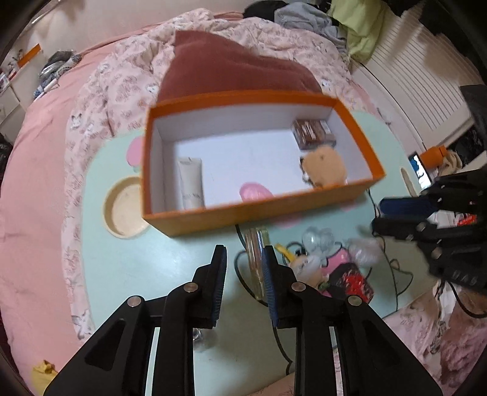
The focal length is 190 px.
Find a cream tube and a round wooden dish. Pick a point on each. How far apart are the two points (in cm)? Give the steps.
Cream tube: at (190, 183), depth ≈ 20.2 cm
Round wooden dish: at (126, 210), depth ≈ 19.6 cm
Difference in the image plane ≈ 8.8 cm
Depth difference = 20.2 - 19.6 = 0.6 cm
Total distance = √(difference in the image plane² + depth difference²) = √(8.8² + 0.6²) = 8.8 cm
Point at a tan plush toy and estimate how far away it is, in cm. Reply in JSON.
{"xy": [324, 169], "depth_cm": 20.4}
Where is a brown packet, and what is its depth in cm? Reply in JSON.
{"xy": [312, 134], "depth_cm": 22.5}
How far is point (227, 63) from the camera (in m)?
0.24
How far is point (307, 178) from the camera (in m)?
0.22
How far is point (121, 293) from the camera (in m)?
0.15
